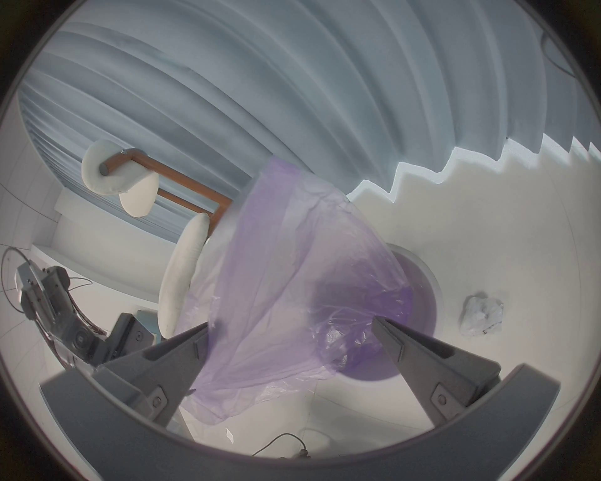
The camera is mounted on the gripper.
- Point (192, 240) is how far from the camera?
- Close to 0.374m.
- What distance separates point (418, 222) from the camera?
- It's about 0.413m away.
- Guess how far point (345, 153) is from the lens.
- About 0.476m from the camera.
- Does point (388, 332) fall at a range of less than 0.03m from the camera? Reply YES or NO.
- NO
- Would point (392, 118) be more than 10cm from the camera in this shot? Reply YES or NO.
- YES
